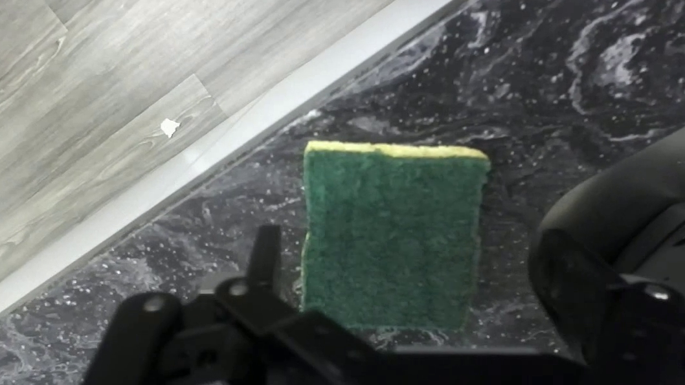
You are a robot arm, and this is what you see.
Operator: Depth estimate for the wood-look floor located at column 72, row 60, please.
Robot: Roughly 112.5 centimeters.
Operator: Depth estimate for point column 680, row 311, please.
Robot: Roughly 11.1 centimeters.
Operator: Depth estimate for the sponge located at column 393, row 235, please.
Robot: Roughly 18.7 centimeters.
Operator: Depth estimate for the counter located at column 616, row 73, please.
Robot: Roughly 18.1 centimeters.
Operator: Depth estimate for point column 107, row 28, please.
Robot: Roughly 109.1 centimeters.
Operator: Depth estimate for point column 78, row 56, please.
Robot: Roughly 112.0 centimeters.
